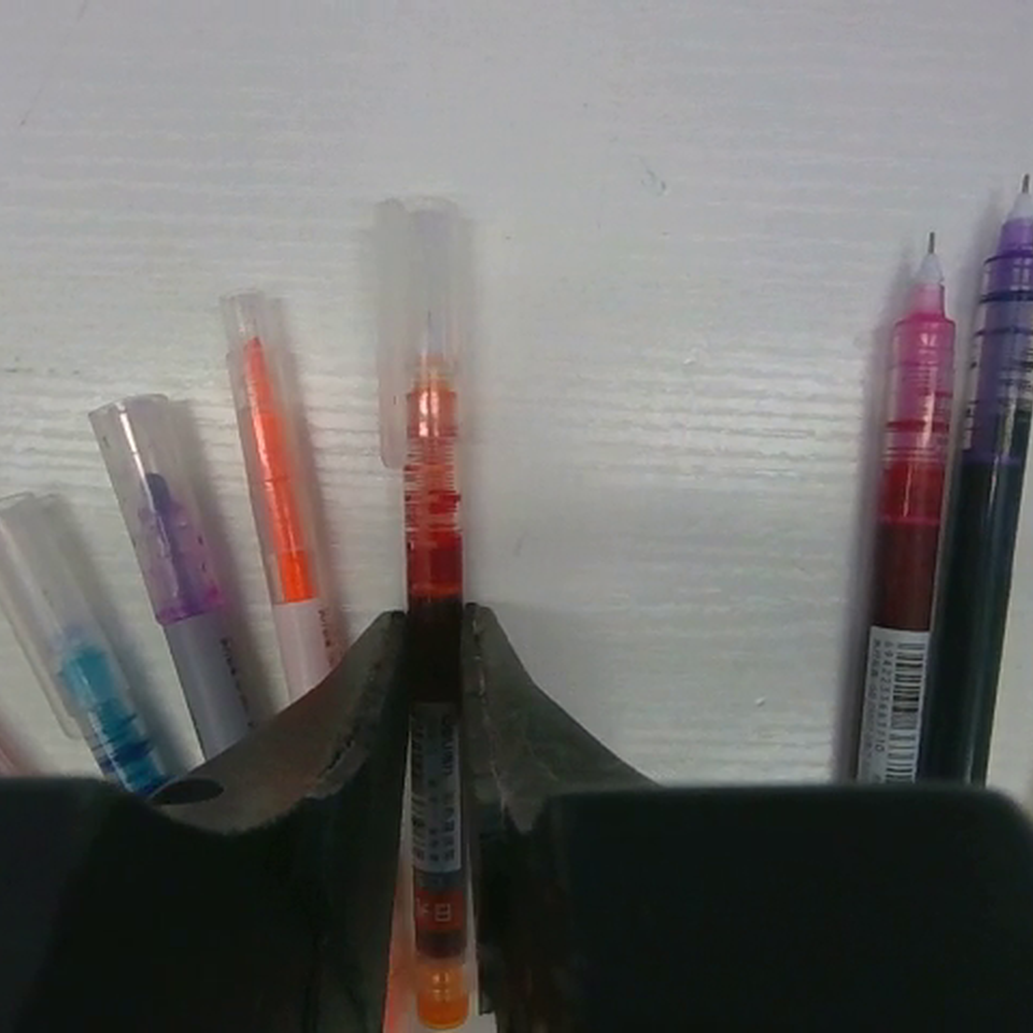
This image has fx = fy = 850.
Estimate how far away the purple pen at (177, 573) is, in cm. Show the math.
Actual size ≈ 1.1 cm
Edges: (147, 584), (208, 564)
Apparent size = √((208 − 147)² + (584 − 564)²) = 64 px
Depth = focal length × actual size / apparent size = 850 × 1.1 / 64 = 14.6 cm
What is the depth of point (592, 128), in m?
0.141
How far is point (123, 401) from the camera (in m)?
0.147
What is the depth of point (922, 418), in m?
0.136
